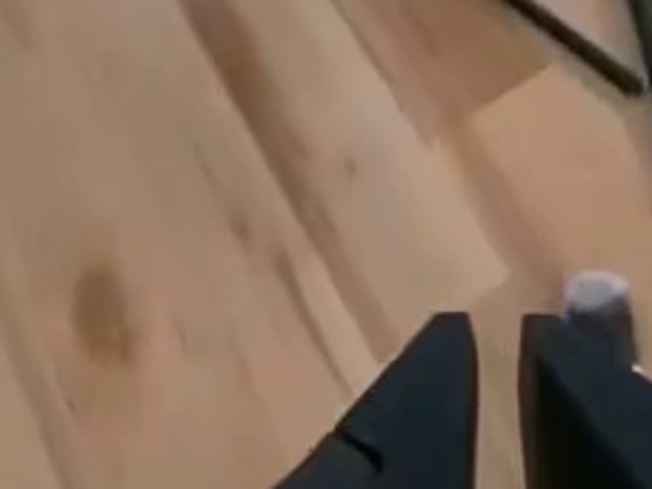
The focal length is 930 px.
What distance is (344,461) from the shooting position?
69mm

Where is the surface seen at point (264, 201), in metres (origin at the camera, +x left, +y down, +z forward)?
(0.018, -0.013, 0.282)

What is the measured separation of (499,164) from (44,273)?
14.4cm

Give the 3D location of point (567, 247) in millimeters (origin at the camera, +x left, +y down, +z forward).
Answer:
(-66, 1, 248)

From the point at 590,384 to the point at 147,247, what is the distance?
220 millimetres

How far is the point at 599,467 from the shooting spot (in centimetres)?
7.4

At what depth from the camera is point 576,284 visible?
0.243 m

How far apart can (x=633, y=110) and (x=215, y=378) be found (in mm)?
141

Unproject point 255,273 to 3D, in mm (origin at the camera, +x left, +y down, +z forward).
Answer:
(20, 8, 274)

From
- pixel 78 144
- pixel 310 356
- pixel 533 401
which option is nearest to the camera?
pixel 533 401

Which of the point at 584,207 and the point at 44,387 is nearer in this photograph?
the point at 584,207

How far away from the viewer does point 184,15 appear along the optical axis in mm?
317

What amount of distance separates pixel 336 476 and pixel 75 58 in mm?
283

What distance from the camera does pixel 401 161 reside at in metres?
0.272

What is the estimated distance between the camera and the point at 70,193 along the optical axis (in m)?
0.305

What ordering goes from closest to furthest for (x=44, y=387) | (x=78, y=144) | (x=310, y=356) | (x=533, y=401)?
(x=533, y=401) < (x=310, y=356) < (x=44, y=387) < (x=78, y=144)

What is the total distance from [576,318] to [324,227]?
7.8cm

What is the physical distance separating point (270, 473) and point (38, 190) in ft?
0.409

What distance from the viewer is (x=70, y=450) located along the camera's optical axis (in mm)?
272

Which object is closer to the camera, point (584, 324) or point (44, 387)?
point (584, 324)

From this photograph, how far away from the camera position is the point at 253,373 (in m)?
0.263

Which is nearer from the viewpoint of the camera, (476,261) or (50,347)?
(476,261)

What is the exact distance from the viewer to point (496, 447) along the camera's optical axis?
9.26 inches
